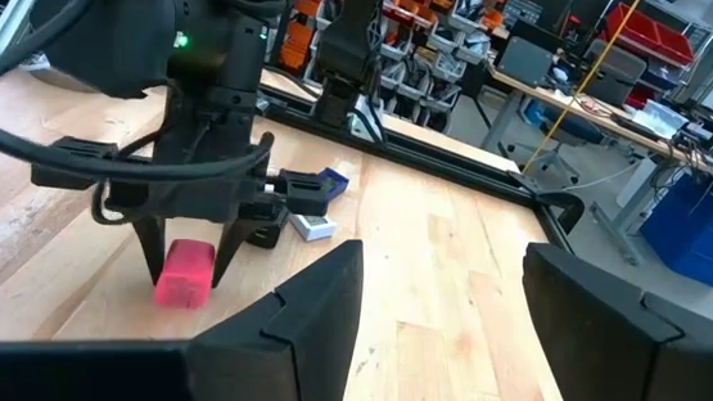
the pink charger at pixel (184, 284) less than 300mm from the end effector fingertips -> Yes.
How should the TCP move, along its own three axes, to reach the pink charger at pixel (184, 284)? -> 166mm to the left / 115mm down / 155mm forward.
